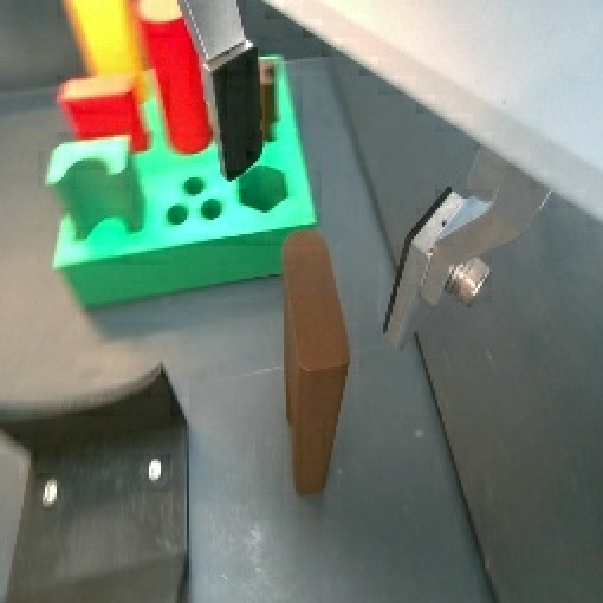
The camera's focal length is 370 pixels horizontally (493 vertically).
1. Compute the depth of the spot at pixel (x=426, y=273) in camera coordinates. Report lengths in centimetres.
Roughly 11.1 centimeters.
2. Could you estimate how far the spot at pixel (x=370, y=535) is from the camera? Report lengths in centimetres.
Roughly 26.9 centimeters.
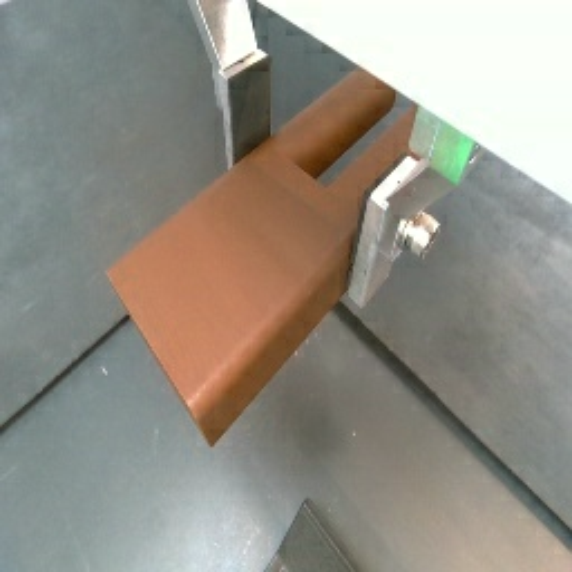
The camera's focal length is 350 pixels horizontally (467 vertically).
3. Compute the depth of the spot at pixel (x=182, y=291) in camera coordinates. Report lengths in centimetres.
Roughly 12.1 centimeters.
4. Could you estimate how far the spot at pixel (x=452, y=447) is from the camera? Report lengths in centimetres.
Roughly 27.1 centimeters.
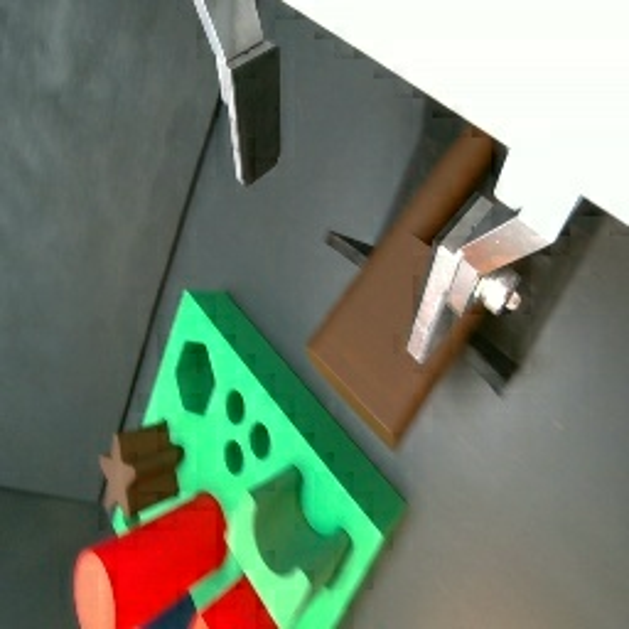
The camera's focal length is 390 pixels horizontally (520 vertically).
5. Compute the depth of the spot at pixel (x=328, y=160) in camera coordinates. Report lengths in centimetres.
Roughly 32.6 centimeters.
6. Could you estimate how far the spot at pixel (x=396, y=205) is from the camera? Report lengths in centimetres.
Roughly 28.6 centimeters.
